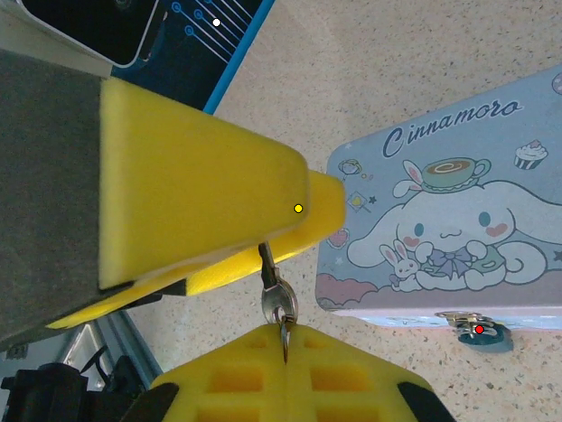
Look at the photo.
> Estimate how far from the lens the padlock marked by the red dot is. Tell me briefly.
About 0.192 meters from the camera.
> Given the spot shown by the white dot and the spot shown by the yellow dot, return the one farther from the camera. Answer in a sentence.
I'd go with the spot shown by the white dot.
